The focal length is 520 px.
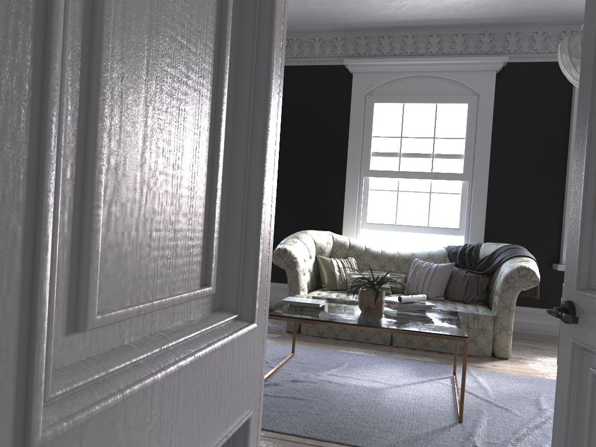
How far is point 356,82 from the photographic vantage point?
7.03 metres

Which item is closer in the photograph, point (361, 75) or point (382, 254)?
point (382, 254)

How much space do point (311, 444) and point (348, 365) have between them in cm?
169

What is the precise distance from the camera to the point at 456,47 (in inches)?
267

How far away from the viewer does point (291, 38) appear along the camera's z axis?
24.0 feet

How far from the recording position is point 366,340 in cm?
547

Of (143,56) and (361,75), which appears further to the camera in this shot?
(361,75)

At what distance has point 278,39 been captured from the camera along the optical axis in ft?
3.10

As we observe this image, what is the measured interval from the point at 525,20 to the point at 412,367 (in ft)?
15.2

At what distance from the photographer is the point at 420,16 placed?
6476 millimetres

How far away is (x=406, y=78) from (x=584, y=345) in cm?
582

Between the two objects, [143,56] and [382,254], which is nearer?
[143,56]

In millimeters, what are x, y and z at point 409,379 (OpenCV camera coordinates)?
(913, 1191, 4229)

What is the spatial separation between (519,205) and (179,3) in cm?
669

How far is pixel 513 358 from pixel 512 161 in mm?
2711

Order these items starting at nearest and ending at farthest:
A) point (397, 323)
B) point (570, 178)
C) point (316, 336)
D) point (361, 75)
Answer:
point (397, 323) < point (316, 336) < point (570, 178) < point (361, 75)

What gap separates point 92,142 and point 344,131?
6894mm

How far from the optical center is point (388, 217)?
7045 mm

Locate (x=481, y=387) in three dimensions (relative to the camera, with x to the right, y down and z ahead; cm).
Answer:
(147, 122, 412)

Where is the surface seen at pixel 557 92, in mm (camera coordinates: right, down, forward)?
(3285, -1790, 6523)

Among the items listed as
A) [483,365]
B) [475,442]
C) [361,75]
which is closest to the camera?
[475,442]

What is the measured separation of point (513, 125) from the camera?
21.8ft

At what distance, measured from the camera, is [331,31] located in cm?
715
